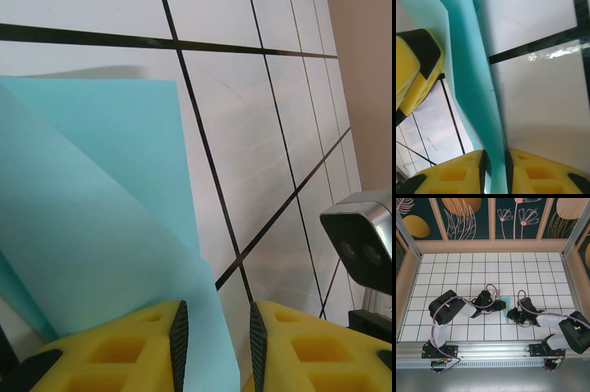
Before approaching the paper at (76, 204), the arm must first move 3 centimetres left and 4 centimetres up.
